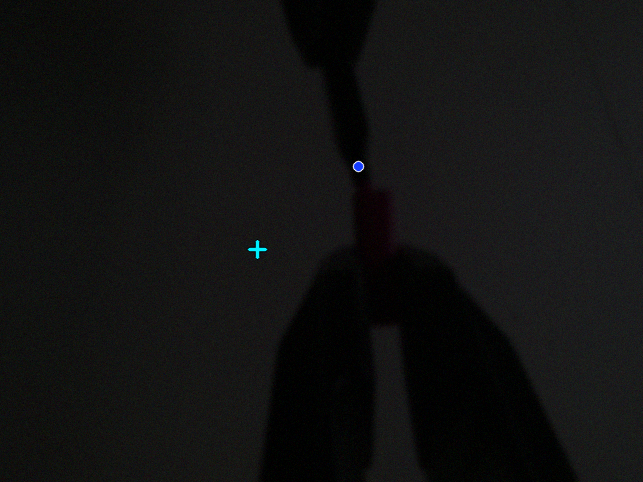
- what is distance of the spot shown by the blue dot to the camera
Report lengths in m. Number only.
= 0.10
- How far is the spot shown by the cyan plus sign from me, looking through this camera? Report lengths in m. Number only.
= 0.17
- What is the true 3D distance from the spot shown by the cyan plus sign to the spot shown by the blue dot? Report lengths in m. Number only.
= 0.08
